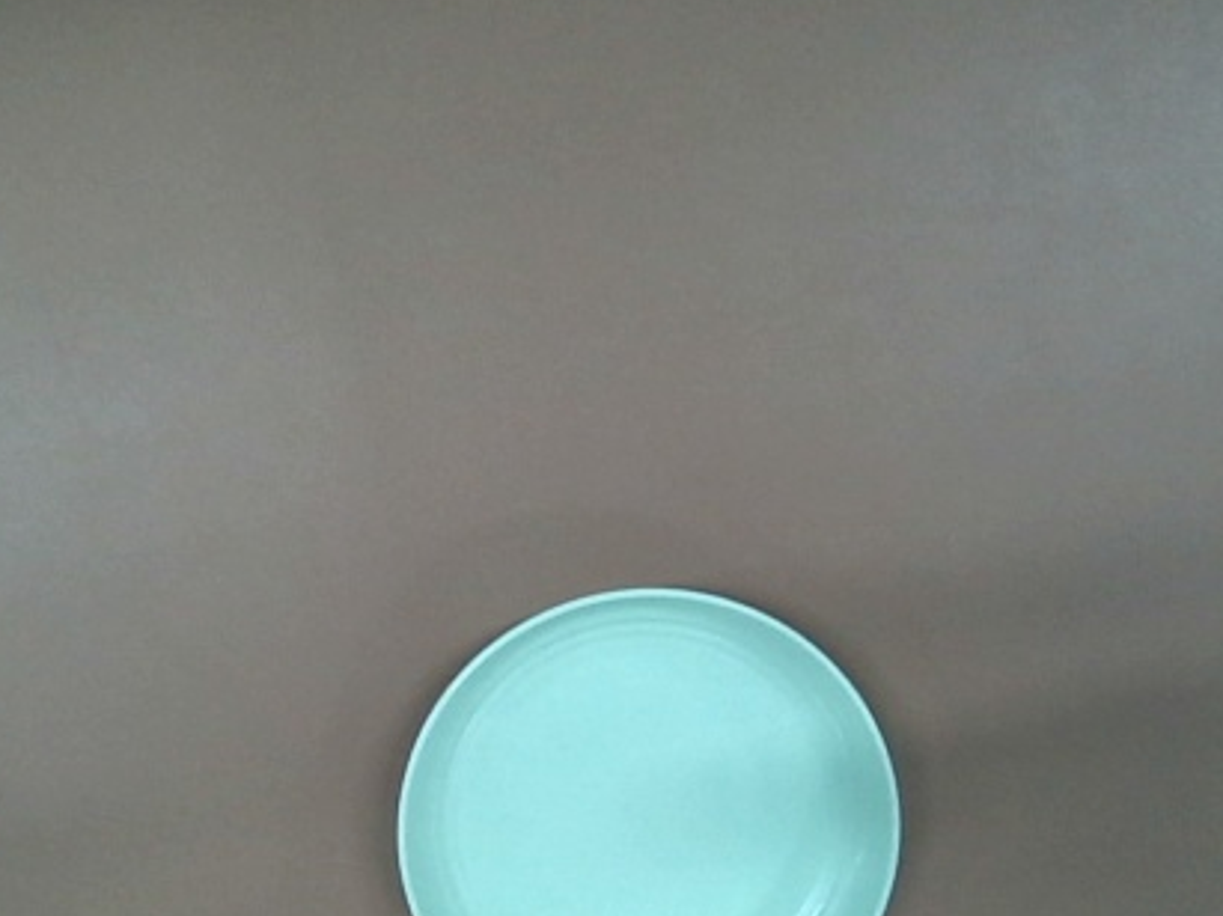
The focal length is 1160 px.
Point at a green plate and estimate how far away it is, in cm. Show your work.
Location: (650, 831)
Edge pixels: (397, 831), (900, 831)
Size in pixels = 900 − 397 = 503 px
Physical size ≈ 19.9 cm
Distance from the camera = focal length × physical size ÷ size in pixels = 1160 × 19.9 ÷ 503 = 45.9 cm
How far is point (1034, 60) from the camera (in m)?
0.433
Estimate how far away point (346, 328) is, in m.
0.451
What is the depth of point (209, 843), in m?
0.483
